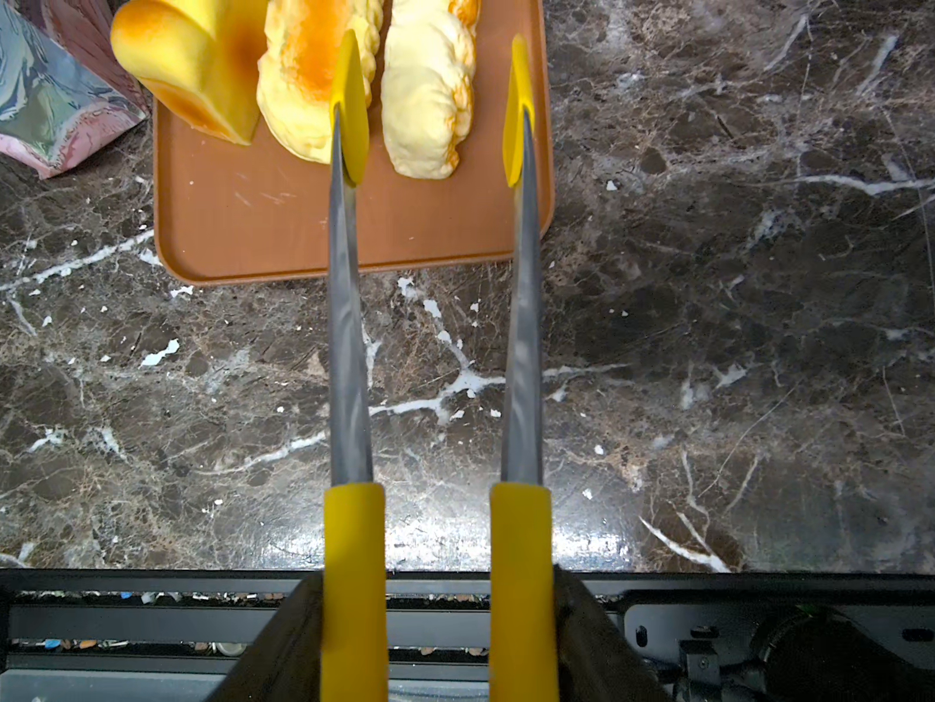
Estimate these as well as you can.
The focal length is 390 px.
Prompt: If a crop mistakenly cut the part of the brown tray at (x=239, y=198) out of the photo, which half was kept, right or left?
Response: right

Prompt: If I flick the brown tray at (x=239, y=198) sideways toward whichever left-or-right border of the image is closest, does it go right or left?
Response: left

